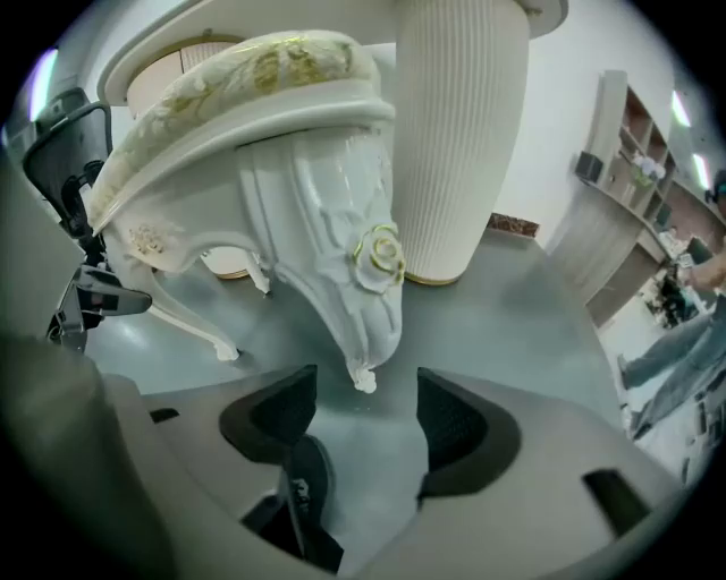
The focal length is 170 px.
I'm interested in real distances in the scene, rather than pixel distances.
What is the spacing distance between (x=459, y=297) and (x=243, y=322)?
1.989 ft

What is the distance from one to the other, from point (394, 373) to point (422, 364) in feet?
0.21

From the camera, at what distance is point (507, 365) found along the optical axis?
317 mm

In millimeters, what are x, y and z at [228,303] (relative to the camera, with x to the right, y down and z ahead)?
(-423, 50, 452)

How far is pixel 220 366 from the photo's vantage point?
34.1 centimetres

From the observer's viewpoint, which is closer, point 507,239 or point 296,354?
point 296,354

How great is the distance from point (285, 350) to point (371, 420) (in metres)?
0.25

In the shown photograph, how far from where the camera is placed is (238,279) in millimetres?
504

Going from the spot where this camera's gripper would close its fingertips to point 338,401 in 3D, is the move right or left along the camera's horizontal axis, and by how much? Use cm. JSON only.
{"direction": "left", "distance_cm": 4.4}

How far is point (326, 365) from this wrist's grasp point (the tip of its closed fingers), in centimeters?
28.0

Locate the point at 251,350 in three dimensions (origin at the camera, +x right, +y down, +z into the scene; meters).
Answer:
(-0.283, 0.160, 0.370)

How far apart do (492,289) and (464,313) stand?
14.9 centimetres

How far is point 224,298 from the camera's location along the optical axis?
461mm

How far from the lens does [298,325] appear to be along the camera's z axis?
409 mm

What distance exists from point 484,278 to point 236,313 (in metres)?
0.77

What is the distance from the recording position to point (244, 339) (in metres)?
0.39

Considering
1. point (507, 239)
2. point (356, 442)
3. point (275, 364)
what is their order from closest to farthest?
point (356, 442)
point (275, 364)
point (507, 239)

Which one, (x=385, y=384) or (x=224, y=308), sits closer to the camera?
(x=385, y=384)

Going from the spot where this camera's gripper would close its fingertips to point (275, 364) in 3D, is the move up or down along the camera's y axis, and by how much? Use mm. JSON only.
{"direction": "down", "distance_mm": 127}

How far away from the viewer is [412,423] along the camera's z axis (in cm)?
27.3

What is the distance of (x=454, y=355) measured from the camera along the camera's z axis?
34.5cm

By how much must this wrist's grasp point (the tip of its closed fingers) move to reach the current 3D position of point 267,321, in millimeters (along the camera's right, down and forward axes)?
(-252, 38, 311)

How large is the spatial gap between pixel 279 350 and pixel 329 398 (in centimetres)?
16.4

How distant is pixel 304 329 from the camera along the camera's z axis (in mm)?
403

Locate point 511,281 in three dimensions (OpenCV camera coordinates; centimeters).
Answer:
(48.7, -1.9, 46.4)

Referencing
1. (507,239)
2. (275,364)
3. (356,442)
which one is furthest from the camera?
(507,239)

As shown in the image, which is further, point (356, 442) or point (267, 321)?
point (267, 321)
